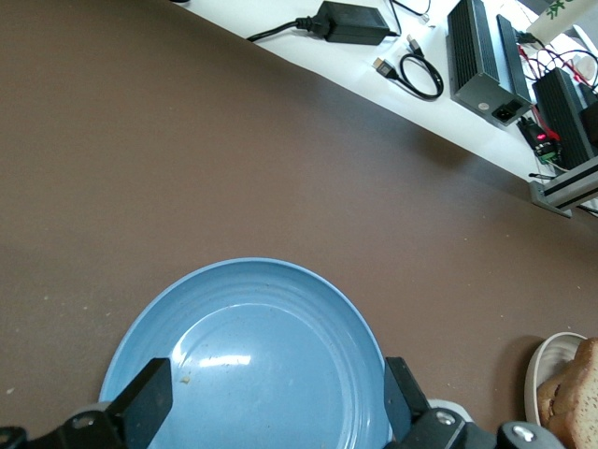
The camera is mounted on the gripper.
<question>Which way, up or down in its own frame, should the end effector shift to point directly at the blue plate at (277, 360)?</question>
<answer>down</answer>
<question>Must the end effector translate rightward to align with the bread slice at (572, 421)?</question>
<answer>yep</answer>
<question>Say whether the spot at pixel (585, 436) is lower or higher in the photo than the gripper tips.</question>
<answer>lower</answer>
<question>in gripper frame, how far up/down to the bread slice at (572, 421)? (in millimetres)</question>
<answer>down 126 millimetres</answer>
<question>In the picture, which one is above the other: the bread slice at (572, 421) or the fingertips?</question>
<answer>the fingertips</answer>
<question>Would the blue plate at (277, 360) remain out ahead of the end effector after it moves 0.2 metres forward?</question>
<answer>nope</answer>
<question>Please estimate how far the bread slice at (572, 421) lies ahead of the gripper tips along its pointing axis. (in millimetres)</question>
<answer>152 millimetres</answer>
